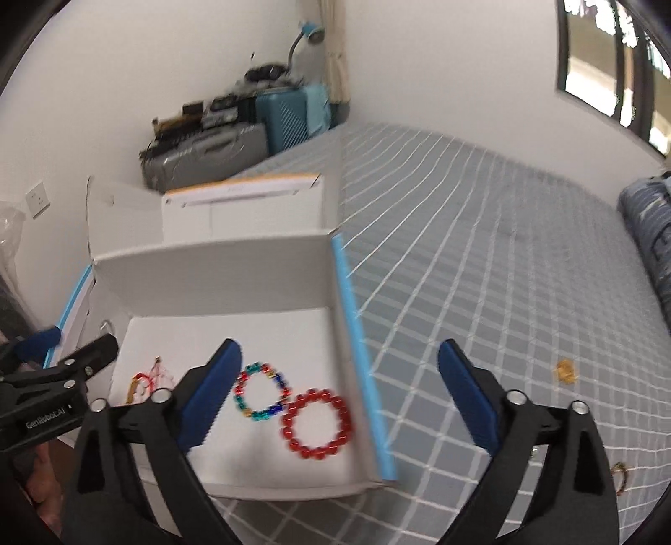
Q: Please identify which of the surface at (363, 196) and the surface at (482, 274) is nearest the camera.
A: the surface at (482, 274)
Q: From this vantage point, how far off is the grey grid-pattern cover near (482, 260), in inches?
A: 17.8 inches
Q: From the camera, how far is the surface at (308, 115), in inches?
A: 37.6 inches
Q: Report the point-to-point distance between the grey grid-pattern cover near (482, 260) and the surface at (475, 240). (in inches)
A: 2.9 inches
Q: the depth at the surface at (475, 240), in inches?
A: 19.9 inches
Q: closer to camera: the surface at (381, 150) or the surface at (304, 186)?
A: the surface at (304, 186)
Q: What's the distance to the surface at (560, 228) from the camera position, in inches?
A: 22.8 inches
